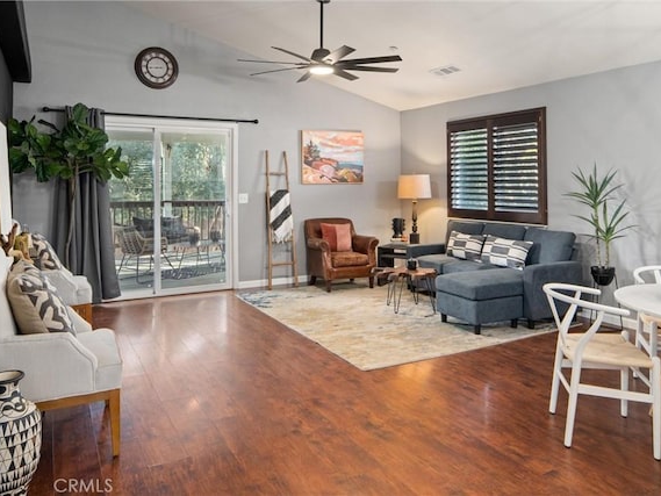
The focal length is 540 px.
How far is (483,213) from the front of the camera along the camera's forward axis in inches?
271

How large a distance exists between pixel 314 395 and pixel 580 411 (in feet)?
5.37

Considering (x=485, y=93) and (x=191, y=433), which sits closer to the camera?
(x=191, y=433)

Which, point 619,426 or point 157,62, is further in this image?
point 157,62

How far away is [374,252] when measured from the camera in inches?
291

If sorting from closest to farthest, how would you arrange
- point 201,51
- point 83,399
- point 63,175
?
point 83,399
point 63,175
point 201,51

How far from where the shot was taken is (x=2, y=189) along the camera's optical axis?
13.5 ft

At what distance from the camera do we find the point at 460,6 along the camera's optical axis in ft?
15.7

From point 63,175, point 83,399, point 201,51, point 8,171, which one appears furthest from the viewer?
point 201,51

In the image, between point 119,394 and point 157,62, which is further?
point 157,62

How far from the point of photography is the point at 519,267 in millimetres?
5706

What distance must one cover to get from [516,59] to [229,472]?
496cm

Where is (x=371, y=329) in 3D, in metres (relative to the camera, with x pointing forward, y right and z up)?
(5.15, 0.39, -0.78)

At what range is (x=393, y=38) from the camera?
580 centimetres

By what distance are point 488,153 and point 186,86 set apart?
12.8 feet

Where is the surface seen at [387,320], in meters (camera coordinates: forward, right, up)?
(5.50, 0.58, -0.74)

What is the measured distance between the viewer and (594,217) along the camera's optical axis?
210 inches

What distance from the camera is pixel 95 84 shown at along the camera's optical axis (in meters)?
6.32

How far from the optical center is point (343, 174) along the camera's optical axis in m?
8.06

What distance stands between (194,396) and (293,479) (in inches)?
49.1

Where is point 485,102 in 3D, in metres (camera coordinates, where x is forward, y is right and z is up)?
(6.82, 1.95, 1.84)

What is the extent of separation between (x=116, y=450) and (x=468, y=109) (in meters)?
5.95

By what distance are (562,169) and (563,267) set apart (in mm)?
1268
